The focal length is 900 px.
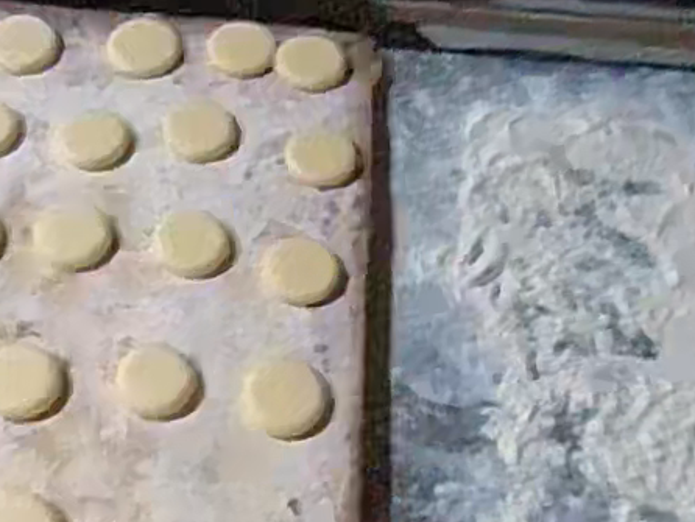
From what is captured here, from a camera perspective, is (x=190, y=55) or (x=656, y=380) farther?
(x=190, y=55)

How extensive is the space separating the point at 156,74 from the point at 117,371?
0.793ft

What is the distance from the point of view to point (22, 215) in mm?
590

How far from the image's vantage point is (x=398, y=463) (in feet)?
1.835

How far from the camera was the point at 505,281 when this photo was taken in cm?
63.6

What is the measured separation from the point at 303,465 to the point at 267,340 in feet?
0.268

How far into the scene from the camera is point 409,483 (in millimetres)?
553

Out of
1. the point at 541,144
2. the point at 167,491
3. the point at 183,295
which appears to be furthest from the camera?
the point at 541,144

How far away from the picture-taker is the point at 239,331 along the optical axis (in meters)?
0.565

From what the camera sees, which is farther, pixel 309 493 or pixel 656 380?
pixel 656 380

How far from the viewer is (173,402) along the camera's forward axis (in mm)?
537

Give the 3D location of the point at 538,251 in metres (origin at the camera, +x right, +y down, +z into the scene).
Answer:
(0.131, -0.006, 0.652)

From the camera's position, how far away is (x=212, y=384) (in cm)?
54.5

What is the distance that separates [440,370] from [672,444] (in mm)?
147

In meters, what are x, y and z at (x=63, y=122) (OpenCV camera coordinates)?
(-0.205, -0.100, 0.633)

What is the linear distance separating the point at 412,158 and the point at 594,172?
13.7 cm

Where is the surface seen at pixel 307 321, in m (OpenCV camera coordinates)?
(-0.026, 0.039, 0.573)

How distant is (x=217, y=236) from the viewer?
1.974ft

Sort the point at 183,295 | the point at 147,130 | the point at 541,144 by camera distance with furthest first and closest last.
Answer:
the point at 541,144 > the point at 147,130 > the point at 183,295

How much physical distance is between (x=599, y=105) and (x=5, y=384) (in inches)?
19.35

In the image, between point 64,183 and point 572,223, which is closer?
point 64,183

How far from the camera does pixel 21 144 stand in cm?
61.8

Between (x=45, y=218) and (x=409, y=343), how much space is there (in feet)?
0.845
